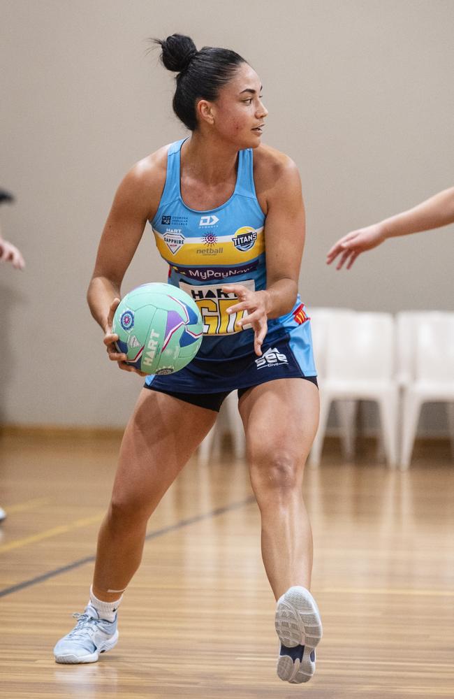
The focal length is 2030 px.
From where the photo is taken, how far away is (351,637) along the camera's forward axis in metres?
6.57

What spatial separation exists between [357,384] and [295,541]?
11.0 m

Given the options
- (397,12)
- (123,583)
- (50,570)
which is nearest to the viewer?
(123,583)

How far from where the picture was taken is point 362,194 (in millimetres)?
18453

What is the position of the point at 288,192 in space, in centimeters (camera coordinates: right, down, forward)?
(17, -43, 557)

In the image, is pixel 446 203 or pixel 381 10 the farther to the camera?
pixel 381 10

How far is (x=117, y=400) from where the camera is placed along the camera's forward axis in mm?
19062

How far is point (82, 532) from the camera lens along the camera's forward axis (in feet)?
34.3

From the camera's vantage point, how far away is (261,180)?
5656mm

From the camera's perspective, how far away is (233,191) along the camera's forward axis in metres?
5.66

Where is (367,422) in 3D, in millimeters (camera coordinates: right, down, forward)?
(1265, 656, 18266)

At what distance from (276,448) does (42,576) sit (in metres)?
3.43

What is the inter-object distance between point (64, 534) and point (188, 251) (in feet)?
16.0

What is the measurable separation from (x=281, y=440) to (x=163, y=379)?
30.4 inches

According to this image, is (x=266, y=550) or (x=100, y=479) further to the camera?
(x=100, y=479)

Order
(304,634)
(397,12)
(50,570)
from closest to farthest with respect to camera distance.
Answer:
(304,634) → (50,570) → (397,12)

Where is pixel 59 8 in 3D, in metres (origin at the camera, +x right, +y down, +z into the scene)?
(-1.57, -3.19, 19.03)

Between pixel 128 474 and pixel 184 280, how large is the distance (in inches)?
23.4

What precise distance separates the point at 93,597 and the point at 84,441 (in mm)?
12933

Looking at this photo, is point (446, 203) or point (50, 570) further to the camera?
point (50, 570)

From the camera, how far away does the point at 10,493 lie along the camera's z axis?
42.2 feet

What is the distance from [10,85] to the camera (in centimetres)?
1922

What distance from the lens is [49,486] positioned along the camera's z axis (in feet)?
44.7
